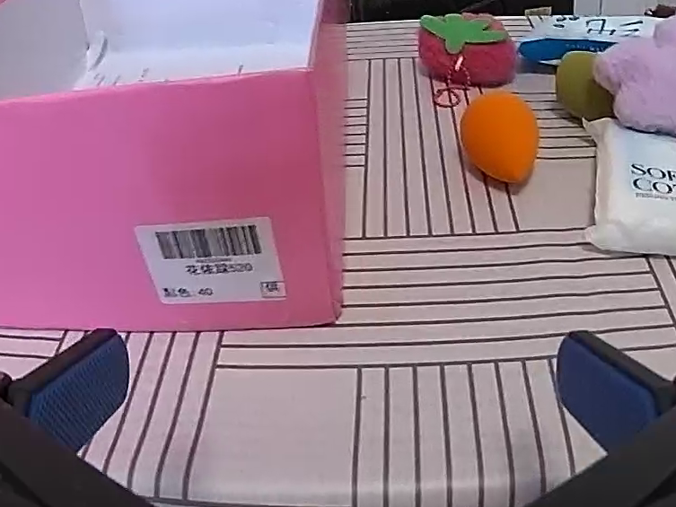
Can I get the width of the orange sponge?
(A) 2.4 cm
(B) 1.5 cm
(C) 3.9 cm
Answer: (C)
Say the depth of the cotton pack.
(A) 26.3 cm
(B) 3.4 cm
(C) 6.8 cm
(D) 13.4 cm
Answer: (A)
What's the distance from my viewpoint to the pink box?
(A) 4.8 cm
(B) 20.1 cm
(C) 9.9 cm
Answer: (B)
